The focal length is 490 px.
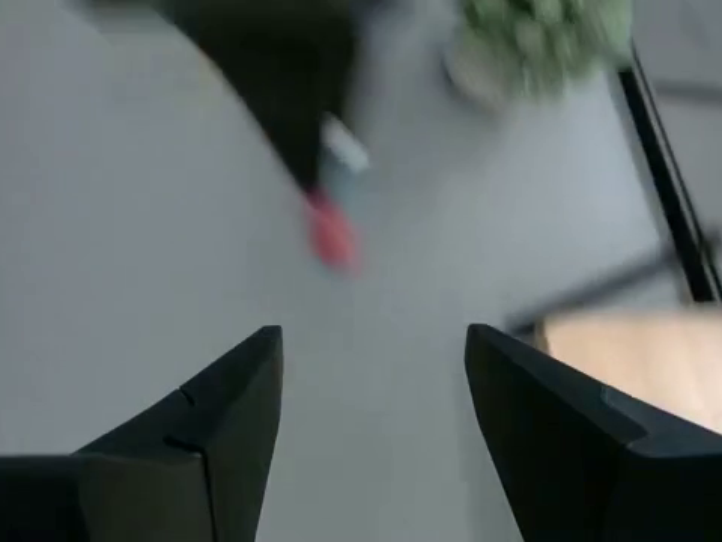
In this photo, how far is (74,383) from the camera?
0.955 feet

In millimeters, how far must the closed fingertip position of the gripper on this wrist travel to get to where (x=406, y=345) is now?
256

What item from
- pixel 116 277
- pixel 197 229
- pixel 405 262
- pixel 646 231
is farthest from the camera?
pixel 646 231

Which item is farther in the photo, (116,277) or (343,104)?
(116,277)

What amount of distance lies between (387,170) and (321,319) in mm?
142

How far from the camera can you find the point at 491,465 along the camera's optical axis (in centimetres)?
34.9

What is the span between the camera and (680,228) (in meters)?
0.471

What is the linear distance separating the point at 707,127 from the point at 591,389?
2303 millimetres

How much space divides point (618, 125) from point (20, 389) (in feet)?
1.842

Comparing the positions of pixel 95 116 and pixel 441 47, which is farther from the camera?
pixel 441 47

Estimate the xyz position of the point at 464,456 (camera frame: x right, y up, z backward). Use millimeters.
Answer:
(71, -129, -345)

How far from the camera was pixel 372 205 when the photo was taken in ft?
1.294

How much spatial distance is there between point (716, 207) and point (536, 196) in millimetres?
1725

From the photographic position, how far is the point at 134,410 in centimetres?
29.6

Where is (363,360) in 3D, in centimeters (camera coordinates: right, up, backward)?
(0.1, -6.3, -34.9)

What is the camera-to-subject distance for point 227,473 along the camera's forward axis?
0.068 m

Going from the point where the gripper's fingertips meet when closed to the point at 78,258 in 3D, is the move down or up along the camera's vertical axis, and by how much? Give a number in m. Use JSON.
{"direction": "up", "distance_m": 0.026}

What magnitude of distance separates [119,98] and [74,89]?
3.3cm

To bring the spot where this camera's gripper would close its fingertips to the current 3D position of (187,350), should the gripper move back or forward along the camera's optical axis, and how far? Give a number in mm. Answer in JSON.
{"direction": "forward", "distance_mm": 207}

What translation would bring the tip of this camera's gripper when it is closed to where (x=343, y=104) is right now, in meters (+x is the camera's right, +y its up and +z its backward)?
(-0.013, 0.087, -0.095)

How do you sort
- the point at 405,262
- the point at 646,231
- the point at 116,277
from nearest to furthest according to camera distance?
the point at 116,277 → the point at 405,262 → the point at 646,231

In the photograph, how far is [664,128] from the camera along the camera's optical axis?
1.653 feet

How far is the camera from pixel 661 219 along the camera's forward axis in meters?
0.479

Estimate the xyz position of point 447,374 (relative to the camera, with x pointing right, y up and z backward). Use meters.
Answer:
(0.063, -0.075, -0.363)

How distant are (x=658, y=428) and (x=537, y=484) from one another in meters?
0.023

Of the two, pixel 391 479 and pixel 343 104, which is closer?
pixel 343 104

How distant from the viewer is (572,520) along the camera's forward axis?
71mm
